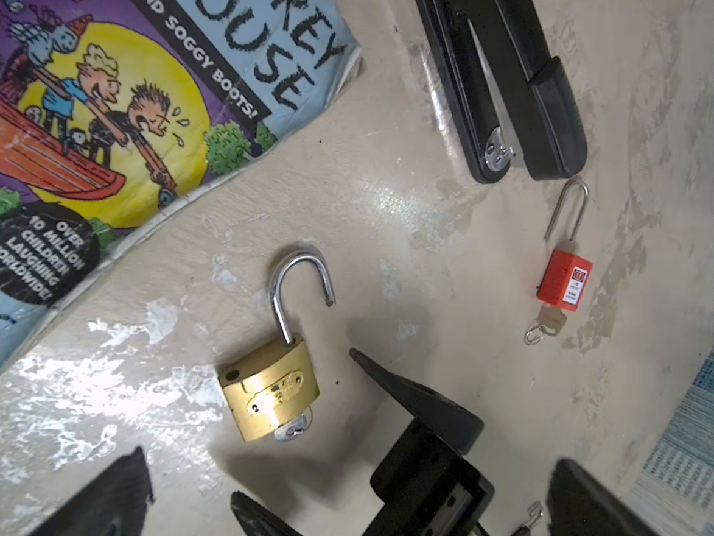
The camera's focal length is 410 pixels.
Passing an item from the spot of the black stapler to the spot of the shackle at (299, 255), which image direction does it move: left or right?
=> left
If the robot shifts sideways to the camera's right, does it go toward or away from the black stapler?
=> toward
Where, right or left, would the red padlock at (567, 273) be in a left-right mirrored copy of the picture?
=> left
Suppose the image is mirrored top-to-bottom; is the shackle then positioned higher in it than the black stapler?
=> yes
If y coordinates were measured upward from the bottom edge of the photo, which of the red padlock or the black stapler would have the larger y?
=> the black stapler
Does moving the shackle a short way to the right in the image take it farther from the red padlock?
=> no
